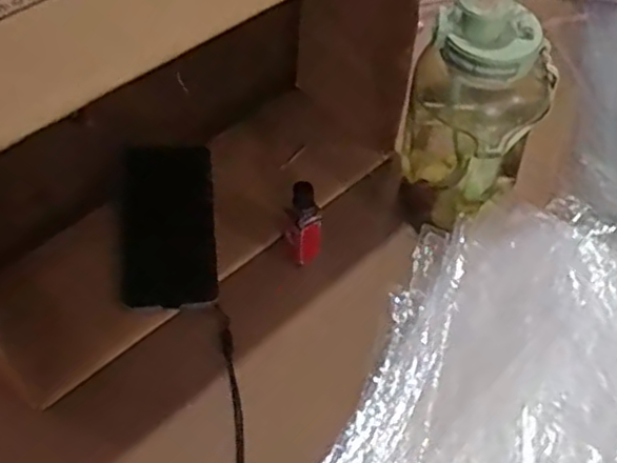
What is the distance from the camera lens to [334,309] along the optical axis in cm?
61.6

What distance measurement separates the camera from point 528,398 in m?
0.529

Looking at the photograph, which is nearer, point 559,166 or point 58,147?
point 58,147

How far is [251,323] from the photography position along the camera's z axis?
23.57 inches

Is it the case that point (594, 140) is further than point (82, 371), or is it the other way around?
point (594, 140)

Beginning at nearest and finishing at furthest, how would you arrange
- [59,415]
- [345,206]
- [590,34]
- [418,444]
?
[418,444]
[59,415]
[345,206]
[590,34]

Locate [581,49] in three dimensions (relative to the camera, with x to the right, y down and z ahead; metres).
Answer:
(0.304, -0.202, 0.800)

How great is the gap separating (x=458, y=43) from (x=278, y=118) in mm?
201

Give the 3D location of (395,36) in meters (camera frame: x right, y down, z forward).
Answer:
(0.074, -0.164, 0.617)

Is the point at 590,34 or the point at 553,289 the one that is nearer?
the point at 553,289

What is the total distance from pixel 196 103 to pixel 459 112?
21.8cm

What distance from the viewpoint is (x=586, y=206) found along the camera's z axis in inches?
25.95

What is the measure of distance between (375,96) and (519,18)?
171 millimetres

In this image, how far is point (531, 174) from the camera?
0.682 meters

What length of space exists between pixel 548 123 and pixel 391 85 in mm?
177

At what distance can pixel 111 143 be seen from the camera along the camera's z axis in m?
0.614

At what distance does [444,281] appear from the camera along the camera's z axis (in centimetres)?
57.7

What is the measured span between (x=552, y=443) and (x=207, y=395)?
0.867ft

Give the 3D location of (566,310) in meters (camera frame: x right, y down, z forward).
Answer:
(0.207, 0.064, 0.568)

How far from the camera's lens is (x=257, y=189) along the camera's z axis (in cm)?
76.6

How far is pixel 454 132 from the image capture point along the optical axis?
61.2 centimetres

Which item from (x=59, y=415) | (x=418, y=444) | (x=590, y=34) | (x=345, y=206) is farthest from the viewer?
(x=590, y=34)

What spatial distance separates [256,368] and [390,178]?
0.767 ft
